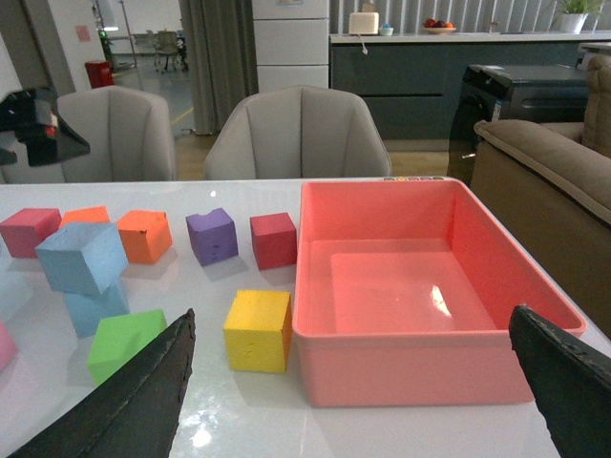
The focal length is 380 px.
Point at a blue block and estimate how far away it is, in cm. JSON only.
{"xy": [83, 260], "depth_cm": 39.0}
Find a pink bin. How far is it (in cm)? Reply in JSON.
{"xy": [412, 277], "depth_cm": 53.9}
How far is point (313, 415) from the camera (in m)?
0.361
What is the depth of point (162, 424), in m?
0.082
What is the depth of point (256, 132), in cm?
103.0
